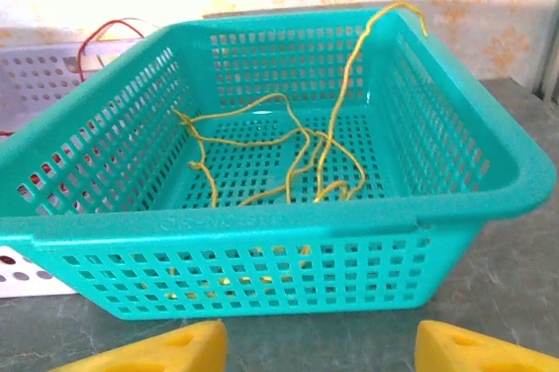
Forward distance along the gripper's pointing direction, fingertips to the teal basket located at [104, 202]? [centimetres] Round it. 16
How far should you strafe to line up with the teal basket located at [104, 202]? [centimetres] Round it. 14 to the left
